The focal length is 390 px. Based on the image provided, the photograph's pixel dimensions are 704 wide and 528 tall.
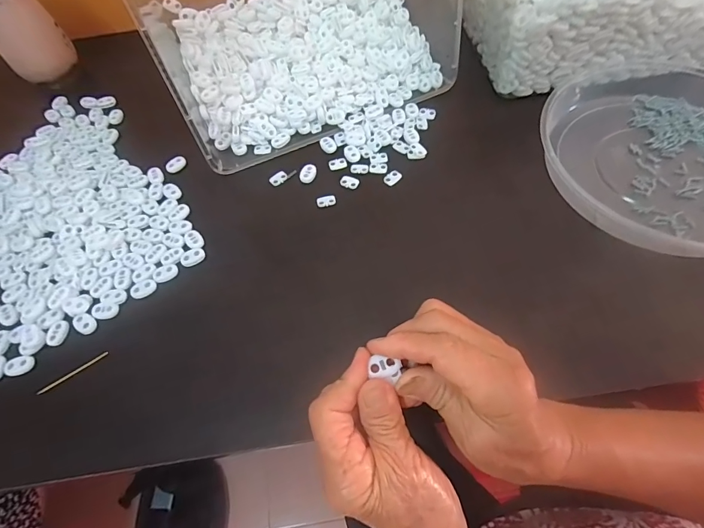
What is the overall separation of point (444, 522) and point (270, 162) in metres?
0.36

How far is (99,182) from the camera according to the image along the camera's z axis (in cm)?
42.3

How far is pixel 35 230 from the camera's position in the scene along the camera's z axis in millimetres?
393

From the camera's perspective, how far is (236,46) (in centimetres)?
43.3

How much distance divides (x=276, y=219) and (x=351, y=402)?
0.713ft

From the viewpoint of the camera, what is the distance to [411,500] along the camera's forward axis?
0.674 ft

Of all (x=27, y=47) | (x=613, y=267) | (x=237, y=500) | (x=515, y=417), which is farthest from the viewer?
(x=237, y=500)

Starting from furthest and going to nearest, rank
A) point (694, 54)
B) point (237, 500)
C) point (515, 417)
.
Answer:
point (237, 500) > point (694, 54) > point (515, 417)

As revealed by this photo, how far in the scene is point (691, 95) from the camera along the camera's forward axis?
419mm

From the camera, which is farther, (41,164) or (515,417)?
(41,164)

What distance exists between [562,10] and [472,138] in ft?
0.44

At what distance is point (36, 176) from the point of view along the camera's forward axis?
0.43 meters

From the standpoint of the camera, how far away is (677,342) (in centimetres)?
31.5

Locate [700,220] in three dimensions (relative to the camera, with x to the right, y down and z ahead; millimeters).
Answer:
(314, -39, 354)

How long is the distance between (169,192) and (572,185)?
1.284 feet

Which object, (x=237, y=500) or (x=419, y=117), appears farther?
(x=237, y=500)

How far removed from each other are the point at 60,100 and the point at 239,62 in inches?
10.39

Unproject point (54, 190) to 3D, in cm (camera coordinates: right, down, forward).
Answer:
(-31.6, -7.9, 41.7)

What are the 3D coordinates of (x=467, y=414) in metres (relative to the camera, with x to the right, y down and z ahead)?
(0.064, 0.083, 0.217)

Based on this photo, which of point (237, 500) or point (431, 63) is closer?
point (431, 63)

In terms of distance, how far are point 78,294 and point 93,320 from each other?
1.27 inches

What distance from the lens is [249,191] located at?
408mm

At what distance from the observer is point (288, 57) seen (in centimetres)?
43.4
